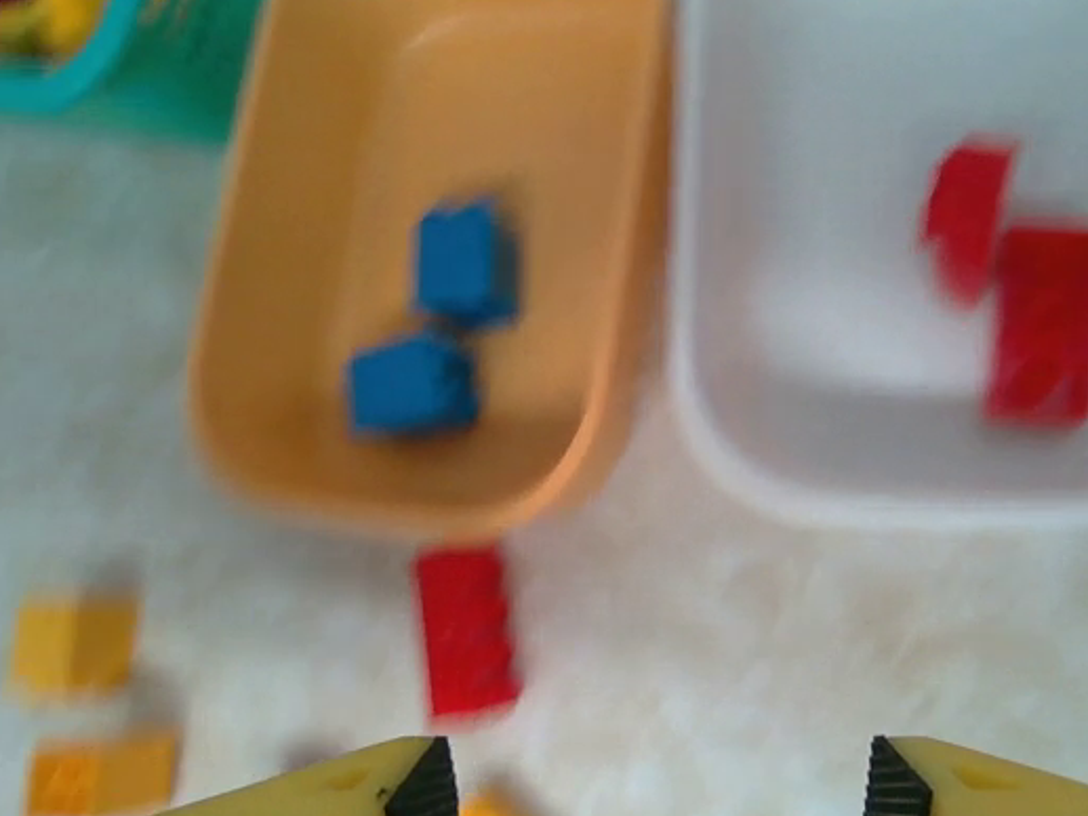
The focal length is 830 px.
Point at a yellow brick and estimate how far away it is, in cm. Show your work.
Position in the image: (72, 644)
Edge pixels: (74, 598), (74, 695)
Span in the image = 695 - 598 = 97 px
True span ~ 4.0 cm
Distance from the camera = focal length * true span / span in the image = 830 * 4.0 / 97 = 34.2 cm
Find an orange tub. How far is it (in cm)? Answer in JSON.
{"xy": [421, 78], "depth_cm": 36.8}
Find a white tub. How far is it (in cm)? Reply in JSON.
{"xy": [830, 381], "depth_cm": 30.3}
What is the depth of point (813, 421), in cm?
30.2
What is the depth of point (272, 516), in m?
0.358
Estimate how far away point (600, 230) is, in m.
0.335
